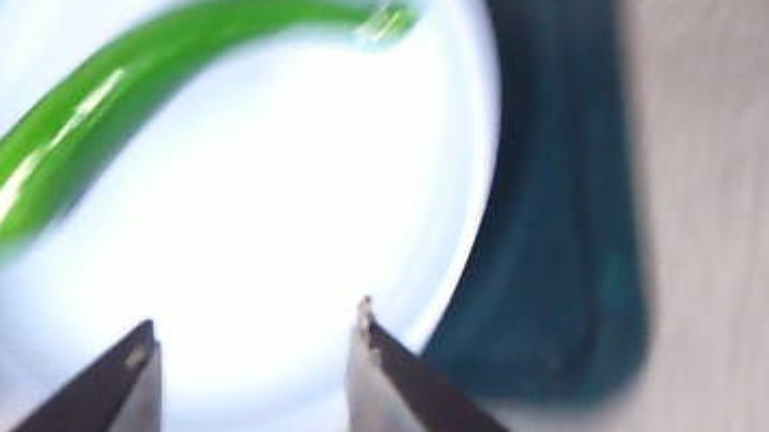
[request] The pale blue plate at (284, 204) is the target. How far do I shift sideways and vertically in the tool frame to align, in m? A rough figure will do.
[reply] Right 0.01 m; down 0.05 m.
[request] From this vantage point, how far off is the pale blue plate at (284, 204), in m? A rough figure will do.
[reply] 0.29 m.
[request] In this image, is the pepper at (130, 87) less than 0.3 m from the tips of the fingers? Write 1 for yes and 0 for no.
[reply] 1
